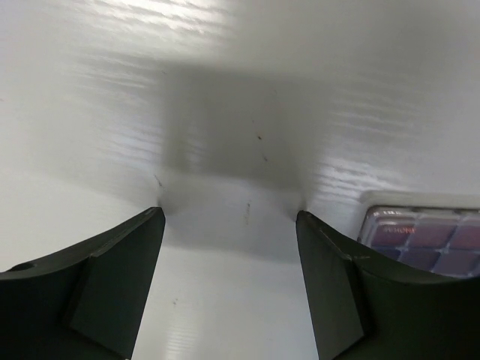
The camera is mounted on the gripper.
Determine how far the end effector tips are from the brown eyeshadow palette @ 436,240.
About 106 millimeters from the brown eyeshadow palette @ 436,240.

